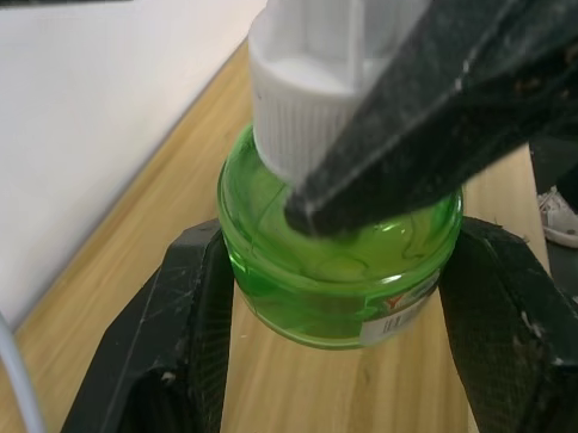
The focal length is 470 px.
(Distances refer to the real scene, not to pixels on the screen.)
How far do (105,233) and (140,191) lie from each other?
0.041 m

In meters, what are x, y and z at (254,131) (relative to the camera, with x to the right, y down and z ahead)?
(-0.005, -0.012, 0.066)

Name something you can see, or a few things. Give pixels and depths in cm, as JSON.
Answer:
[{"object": "bottle", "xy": [339, 251], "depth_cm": 7.0}]

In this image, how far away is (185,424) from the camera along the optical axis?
0.206 ft

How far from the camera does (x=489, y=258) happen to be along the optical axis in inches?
2.82

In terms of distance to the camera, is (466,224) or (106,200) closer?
(466,224)

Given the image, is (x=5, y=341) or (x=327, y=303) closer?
(x=327, y=303)

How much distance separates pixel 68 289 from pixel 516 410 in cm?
28.7

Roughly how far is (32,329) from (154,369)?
25.3cm

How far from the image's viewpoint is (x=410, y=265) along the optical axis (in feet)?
0.236

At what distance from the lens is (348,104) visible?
0.058m

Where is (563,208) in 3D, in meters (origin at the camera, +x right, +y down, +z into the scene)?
(0.567, -0.017, 0.964)

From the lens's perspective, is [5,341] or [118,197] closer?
[5,341]

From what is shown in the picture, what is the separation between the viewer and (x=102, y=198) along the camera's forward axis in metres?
0.321

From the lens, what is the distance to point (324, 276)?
7.0 centimetres

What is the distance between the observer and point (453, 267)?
0.272 feet

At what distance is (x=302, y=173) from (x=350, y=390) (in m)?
0.212

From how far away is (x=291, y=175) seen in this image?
0.063 meters
